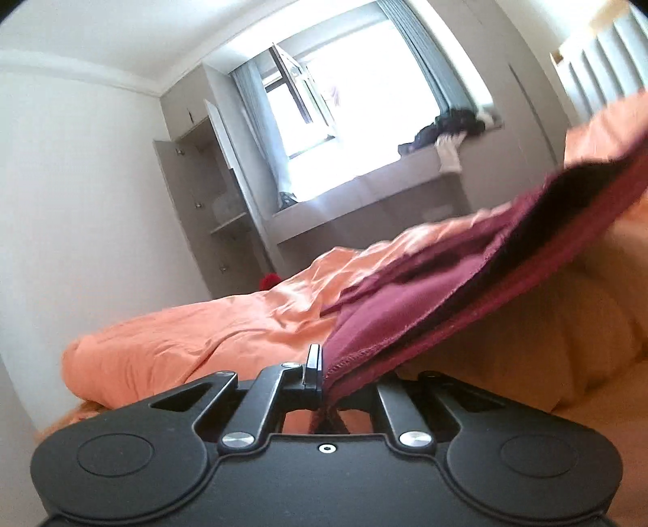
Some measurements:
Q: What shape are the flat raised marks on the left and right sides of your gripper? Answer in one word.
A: Round
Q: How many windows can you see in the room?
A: There is one window.
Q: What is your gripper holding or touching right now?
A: A dark red piece of fabric.
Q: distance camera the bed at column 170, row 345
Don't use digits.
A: Forty-seven centimetres.
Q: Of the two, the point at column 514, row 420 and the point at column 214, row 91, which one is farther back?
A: The point at column 214, row 91.
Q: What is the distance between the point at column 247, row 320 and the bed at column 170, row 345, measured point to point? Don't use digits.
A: Eighteen centimetres.
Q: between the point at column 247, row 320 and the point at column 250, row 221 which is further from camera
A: The point at column 250, row 221.
